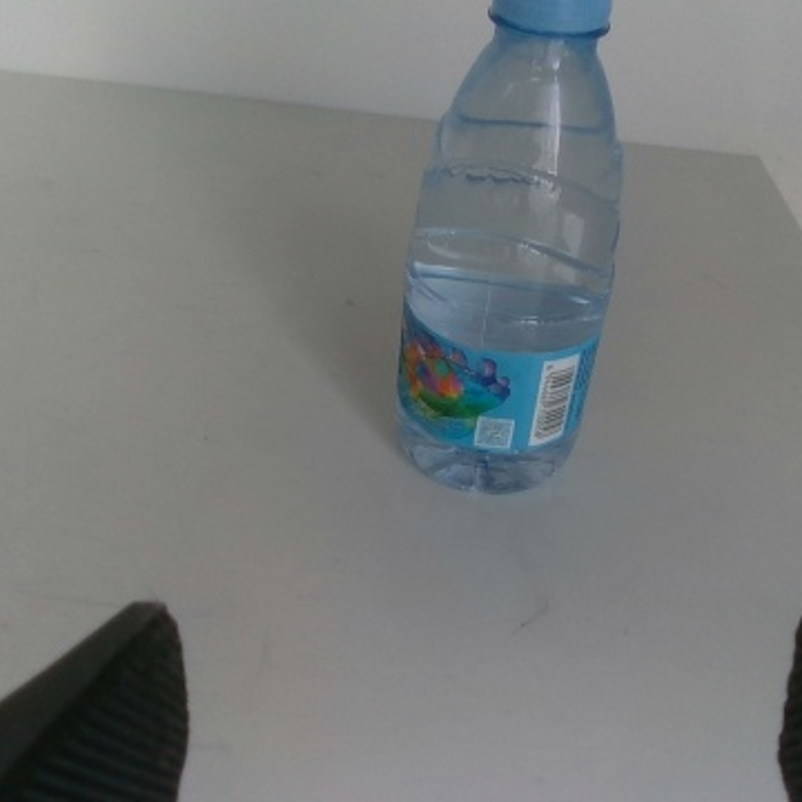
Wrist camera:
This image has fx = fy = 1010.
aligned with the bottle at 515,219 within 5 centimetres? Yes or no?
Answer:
yes
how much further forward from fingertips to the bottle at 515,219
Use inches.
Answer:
7.3 inches
